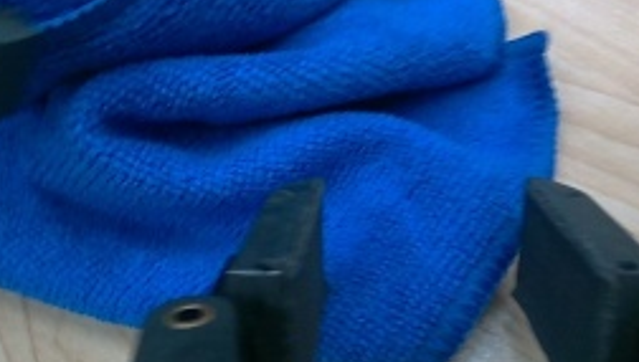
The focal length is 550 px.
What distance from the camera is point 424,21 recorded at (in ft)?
0.396

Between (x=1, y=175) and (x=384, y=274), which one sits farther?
(x=1, y=175)

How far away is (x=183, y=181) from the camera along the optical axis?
103 millimetres

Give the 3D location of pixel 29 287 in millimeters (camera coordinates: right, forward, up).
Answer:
(-56, 113, -21)

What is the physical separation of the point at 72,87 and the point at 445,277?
7.8cm

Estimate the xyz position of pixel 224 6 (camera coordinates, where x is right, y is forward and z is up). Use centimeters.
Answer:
(-1.8, 10.7, 3.3)

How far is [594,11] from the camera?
0.513ft

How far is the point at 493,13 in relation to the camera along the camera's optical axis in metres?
0.135

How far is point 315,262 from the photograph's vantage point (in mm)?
83

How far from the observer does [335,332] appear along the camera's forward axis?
94 mm

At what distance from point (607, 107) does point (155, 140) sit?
0.110m

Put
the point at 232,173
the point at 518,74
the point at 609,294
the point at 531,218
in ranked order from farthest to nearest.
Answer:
the point at 518,74 > the point at 232,173 > the point at 531,218 > the point at 609,294

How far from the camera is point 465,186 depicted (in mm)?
99

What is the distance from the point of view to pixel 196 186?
103 mm

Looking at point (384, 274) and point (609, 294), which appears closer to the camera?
point (609, 294)

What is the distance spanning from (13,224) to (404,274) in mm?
76

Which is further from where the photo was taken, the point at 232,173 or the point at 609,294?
the point at 232,173

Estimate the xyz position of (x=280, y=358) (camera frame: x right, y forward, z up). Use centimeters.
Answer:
(-0.5, 7.0, -2.2)

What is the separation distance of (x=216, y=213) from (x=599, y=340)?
68 millimetres

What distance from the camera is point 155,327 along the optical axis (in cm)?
6.4

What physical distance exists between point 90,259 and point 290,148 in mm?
43

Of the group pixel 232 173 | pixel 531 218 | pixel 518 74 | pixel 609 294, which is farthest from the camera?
pixel 518 74
